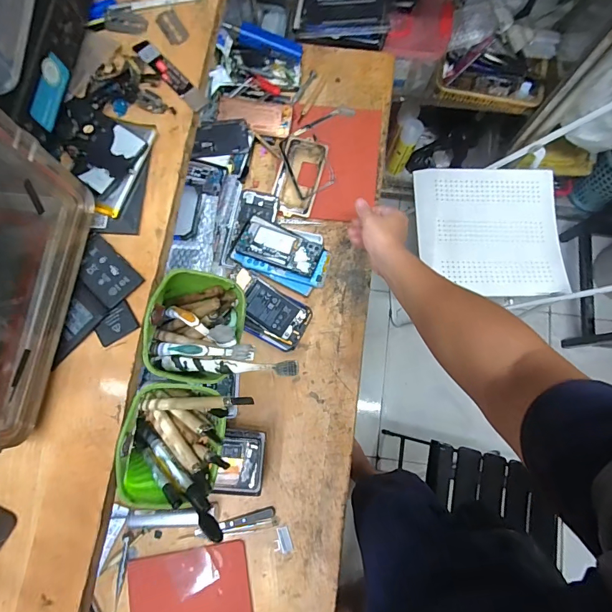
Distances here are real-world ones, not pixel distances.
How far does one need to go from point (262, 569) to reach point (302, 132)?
80.2 cm

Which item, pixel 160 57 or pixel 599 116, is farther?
pixel 599 116

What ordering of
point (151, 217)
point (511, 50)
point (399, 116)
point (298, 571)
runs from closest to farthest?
1. point (151, 217)
2. point (298, 571)
3. point (511, 50)
4. point (399, 116)

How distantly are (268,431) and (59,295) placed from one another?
469mm

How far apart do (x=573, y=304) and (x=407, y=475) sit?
93.2 centimetres

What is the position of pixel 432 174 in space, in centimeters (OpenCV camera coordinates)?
(34.9, -36.5, 106.3)

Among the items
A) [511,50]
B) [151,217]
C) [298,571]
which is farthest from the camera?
[511,50]

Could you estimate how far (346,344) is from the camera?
714 mm

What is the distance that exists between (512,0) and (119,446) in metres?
1.122

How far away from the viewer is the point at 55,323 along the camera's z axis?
300 millimetres

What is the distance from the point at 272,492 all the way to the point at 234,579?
0.144 m

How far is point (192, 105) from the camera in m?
0.365

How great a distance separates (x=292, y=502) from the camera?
65.8 cm

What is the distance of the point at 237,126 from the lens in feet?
2.439

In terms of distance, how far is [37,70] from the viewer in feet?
1.031

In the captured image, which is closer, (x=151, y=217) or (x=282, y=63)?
(x=151, y=217)

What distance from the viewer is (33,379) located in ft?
0.947

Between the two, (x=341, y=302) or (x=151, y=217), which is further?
(x=341, y=302)

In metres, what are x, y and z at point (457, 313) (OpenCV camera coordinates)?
(0.164, 0.008, 0.418)

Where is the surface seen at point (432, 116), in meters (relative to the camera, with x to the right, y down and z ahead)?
(0.444, -0.666, 1.351)

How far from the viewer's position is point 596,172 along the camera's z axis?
1.174 meters

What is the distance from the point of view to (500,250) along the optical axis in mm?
1055

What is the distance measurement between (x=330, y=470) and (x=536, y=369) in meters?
0.433
